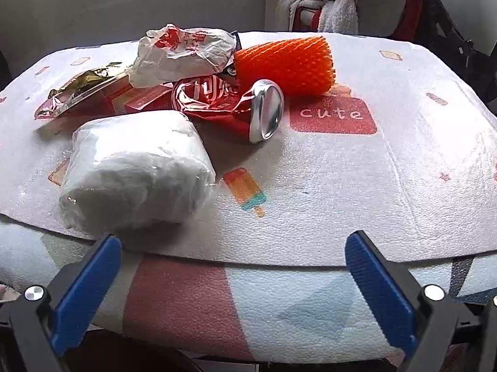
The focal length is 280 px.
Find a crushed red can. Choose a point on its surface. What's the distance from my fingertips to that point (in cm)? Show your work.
Where the fingertips would meet: pixel (236, 234), depth ≈ 12.9 cm
Crushed red can: pixel (252, 113), depth ≈ 21.7 cm
Forward = object depth - fingertip depth = 21.7 - 12.9 = 8.8 cm
Right of the fingertips ≈ 1.3 cm
Down from the fingertips ≈ -7.1 cm
Distance = √(forward² + right² + down²) = √(8.8² + 1.3² + (-7.1)²) = 11.4 cm
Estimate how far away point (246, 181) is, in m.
0.22
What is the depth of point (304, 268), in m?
0.16
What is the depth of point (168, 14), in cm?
113.5
